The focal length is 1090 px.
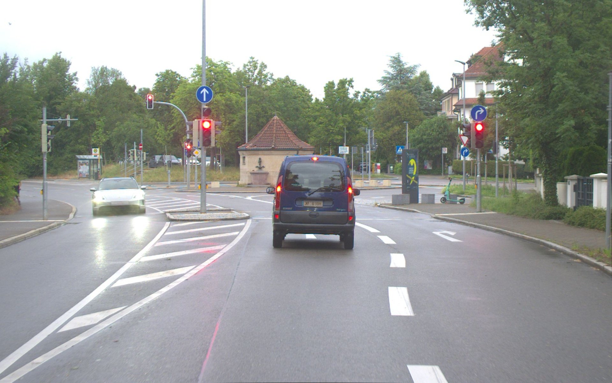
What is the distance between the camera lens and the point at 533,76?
34.9 metres

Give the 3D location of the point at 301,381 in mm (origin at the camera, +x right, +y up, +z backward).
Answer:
(-16, -1407, -7985)

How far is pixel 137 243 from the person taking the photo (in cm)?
2341

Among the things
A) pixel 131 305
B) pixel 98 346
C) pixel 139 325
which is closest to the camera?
pixel 98 346

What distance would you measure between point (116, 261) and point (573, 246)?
8.97m

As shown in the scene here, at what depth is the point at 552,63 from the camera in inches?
1213

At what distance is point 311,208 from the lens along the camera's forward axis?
68.2 feet

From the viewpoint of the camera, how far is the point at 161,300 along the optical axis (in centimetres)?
1295

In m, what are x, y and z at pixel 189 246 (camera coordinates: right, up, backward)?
(-2.33, -1.18, -22.17)

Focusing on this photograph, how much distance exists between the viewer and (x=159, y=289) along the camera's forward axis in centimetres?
1416

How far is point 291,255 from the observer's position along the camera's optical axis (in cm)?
1938

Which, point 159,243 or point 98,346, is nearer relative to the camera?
point 98,346

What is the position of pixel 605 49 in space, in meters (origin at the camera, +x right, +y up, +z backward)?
(10.18, 4.61, -36.90)

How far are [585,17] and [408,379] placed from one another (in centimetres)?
2784

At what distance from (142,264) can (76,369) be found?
959 centimetres

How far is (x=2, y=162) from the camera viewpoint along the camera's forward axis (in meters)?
42.6

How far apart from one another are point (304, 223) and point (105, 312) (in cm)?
911

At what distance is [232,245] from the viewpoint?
21874mm

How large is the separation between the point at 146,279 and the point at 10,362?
653 centimetres

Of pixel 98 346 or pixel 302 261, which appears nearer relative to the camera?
pixel 98 346

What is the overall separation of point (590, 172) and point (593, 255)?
551 inches

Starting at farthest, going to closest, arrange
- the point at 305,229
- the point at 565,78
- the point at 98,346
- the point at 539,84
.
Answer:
the point at 539,84, the point at 565,78, the point at 305,229, the point at 98,346

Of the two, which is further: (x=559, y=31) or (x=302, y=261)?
(x=559, y=31)
